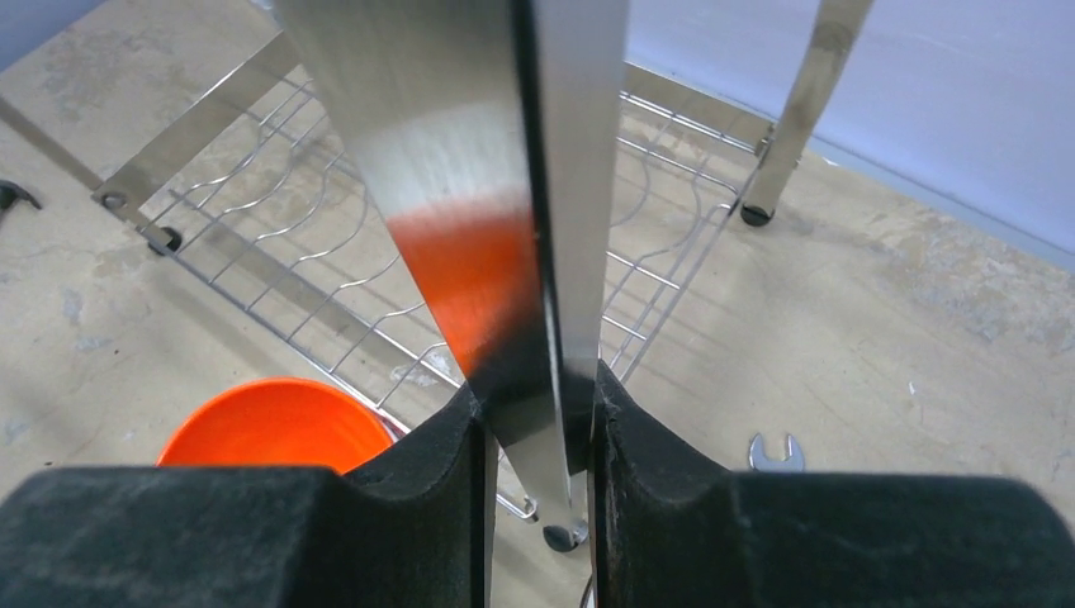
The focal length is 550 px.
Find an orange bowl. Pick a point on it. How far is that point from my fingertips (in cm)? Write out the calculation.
Where the fingertips would meet: pixel (541, 369), depth ≈ 15.0 cm
Orange bowl: pixel (278, 421), depth ≈ 26.2 cm
Forward = object depth − fingertip depth = 26.2 − 15.0 = 11.2 cm
Right of the fingertips ≈ -12.7 cm
Down from the fingertips ≈ 3.7 cm
Distance = √(forward² + right² + down²) = √(11.2² + (-12.7)² + 3.7²) = 17.3 cm
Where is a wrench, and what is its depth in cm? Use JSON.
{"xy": [756, 452], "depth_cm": 34.3}
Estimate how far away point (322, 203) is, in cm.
44.2
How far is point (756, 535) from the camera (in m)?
0.04
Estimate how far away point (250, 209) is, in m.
0.44
